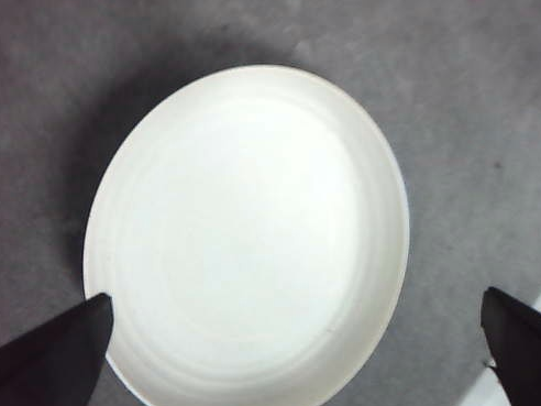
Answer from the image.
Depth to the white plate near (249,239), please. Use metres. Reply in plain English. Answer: Looking through the camera, the white plate near (249,239) is about 0.301 metres away.
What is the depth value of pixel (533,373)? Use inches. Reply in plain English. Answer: The distance between the lens and pixel (533,373) is 3.8 inches.
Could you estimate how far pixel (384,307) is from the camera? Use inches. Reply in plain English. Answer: The distance from the camera to pixel (384,307) is 12.9 inches.
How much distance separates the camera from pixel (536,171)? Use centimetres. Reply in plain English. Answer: From where the picture was taken, pixel (536,171) is about 41.5 centimetres away.
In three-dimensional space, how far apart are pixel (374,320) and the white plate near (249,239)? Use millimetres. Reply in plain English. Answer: Measured in 3D, the distance from pixel (374,320) to the white plate near (249,239) is 101 millimetres.
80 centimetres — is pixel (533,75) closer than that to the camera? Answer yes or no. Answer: yes
